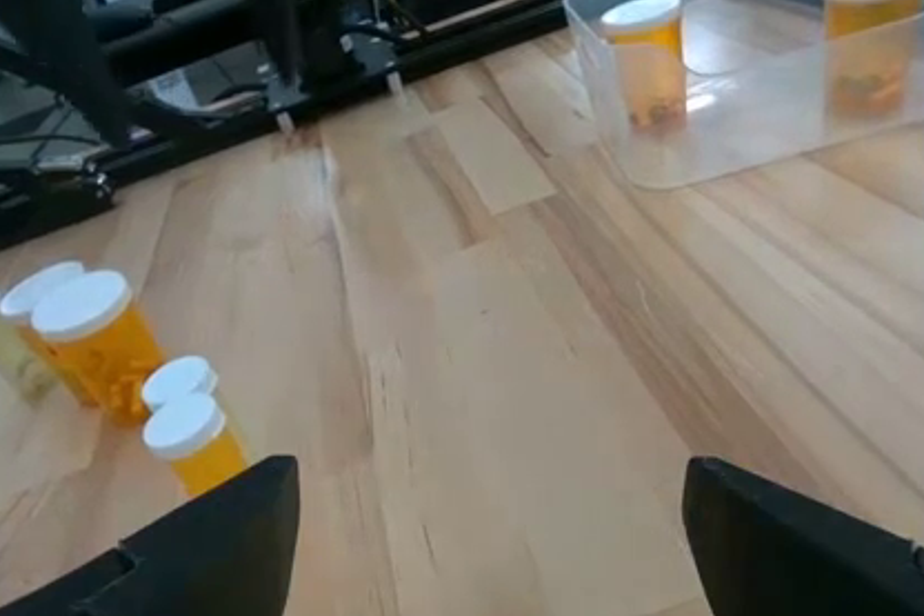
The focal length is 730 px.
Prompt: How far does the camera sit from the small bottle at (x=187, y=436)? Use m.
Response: 0.238

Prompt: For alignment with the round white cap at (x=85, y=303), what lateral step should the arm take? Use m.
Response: 0.170 left

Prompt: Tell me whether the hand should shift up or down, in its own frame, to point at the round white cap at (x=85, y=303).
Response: down

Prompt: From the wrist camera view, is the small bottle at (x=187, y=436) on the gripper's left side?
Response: Yes

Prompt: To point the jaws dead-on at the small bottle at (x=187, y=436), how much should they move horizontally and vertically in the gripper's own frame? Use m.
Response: 0.092 left, then 0.052 down

